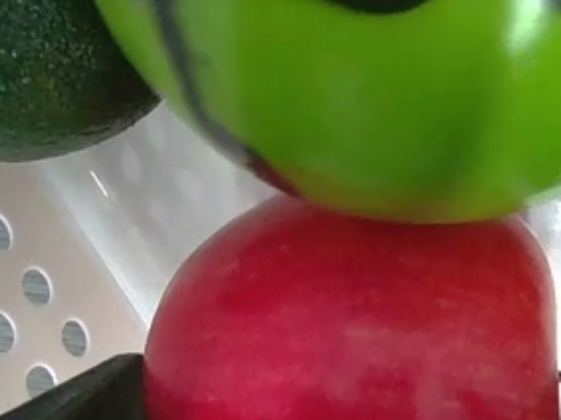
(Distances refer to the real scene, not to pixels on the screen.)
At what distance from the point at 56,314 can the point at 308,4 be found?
0.406 ft

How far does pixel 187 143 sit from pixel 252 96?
0.298 ft

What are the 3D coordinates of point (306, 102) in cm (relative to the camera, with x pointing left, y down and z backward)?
(-0.3, -1.1, -8.3)

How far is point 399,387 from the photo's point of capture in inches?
4.15

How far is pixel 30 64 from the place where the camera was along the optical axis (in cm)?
11.5

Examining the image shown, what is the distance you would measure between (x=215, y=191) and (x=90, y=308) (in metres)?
0.04

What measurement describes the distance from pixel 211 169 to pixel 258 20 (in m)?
0.10

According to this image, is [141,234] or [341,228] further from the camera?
[141,234]

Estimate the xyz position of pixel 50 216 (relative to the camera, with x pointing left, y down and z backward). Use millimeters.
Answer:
(51, 2, -185)

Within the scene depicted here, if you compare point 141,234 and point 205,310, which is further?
point 141,234

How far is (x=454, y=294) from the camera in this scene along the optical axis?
111 mm

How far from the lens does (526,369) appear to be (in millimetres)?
111

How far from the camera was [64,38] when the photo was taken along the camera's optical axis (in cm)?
11.5

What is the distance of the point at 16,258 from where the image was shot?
17.4 centimetres

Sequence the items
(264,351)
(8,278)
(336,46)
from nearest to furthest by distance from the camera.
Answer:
(336,46), (264,351), (8,278)

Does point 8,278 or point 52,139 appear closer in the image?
point 52,139

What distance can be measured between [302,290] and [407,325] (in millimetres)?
16

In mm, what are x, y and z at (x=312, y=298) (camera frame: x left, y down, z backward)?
(-5, 13, -112)

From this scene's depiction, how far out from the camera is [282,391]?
109 mm

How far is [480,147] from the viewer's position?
0.08 metres

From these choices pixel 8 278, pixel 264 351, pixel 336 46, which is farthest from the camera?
pixel 8 278

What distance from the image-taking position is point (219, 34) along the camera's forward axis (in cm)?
8.2
